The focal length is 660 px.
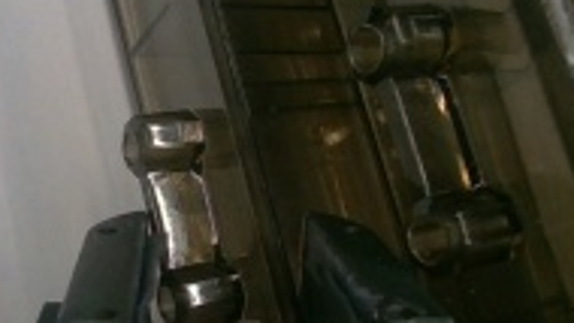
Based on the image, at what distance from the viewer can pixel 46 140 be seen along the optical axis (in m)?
0.15

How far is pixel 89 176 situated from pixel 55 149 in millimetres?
10

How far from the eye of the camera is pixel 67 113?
154 millimetres

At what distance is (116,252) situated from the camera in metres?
0.08

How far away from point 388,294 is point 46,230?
3.67 inches

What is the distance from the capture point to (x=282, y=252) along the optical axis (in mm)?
95

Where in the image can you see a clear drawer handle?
(182, 224)

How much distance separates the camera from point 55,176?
0.483ft

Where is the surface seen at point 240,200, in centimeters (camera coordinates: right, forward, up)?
(-0.7, 9.6, -0.6)

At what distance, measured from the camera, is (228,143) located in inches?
3.90

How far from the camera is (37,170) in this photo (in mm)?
145

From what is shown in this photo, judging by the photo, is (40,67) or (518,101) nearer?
(518,101)

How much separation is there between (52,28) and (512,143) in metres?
0.12

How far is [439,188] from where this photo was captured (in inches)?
3.44

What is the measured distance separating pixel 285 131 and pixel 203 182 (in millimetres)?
15

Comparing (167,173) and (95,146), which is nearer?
(167,173)

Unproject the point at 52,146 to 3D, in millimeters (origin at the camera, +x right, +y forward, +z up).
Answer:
(-55, 149, 4)

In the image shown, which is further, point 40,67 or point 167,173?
point 40,67
